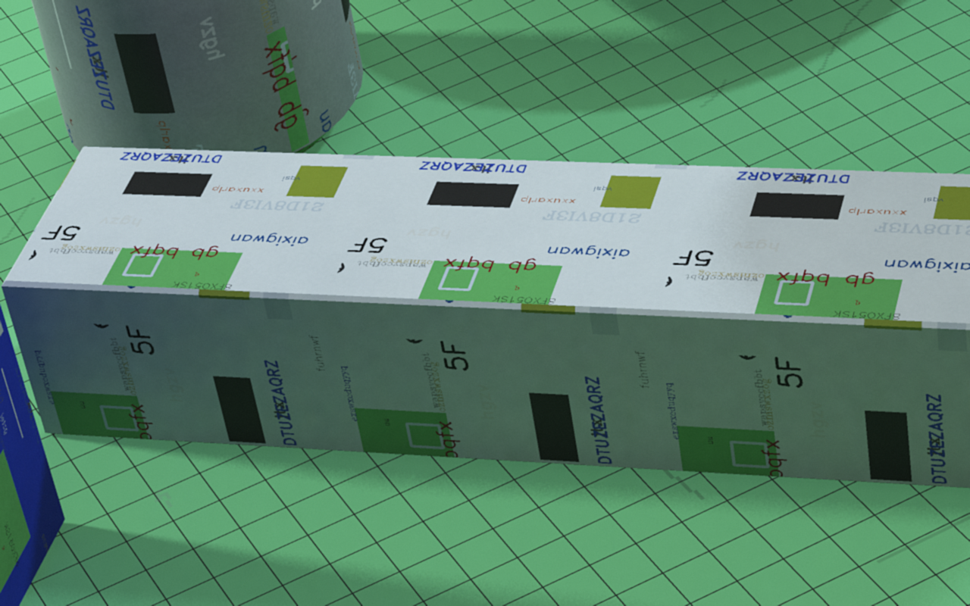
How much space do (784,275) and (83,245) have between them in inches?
5.40

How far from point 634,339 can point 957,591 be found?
7.3cm

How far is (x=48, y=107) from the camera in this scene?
0.71 meters

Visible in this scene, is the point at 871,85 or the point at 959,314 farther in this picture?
the point at 871,85

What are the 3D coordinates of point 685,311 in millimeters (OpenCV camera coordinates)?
(36, 2, 553)

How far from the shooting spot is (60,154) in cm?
69.2

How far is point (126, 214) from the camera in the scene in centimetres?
60.2

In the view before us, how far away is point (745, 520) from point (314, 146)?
0.16 m

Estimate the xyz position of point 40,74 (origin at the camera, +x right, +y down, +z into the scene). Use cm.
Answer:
(-10.4, -5.3, 72.0)

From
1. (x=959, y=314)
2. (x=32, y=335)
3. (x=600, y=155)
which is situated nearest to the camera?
(x=959, y=314)

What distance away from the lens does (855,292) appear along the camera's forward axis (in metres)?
0.55

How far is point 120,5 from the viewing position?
2.100ft

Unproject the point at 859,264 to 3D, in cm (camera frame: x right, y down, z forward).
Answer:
(6.7, -0.7, 55.7)

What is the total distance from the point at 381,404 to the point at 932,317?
0.356 feet

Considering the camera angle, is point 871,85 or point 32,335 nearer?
point 32,335

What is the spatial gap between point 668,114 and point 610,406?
0.12 m

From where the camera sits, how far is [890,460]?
0.56 meters

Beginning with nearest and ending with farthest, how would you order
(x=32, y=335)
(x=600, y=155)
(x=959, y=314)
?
(x=959, y=314) < (x=32, y=335) < (x=600, y=155)

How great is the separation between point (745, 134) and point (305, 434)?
127mm

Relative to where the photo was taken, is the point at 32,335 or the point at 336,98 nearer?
the point at 32,335

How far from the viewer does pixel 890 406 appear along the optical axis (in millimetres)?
554

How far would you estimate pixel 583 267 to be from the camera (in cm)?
56.8

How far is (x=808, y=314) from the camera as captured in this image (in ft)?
1.80
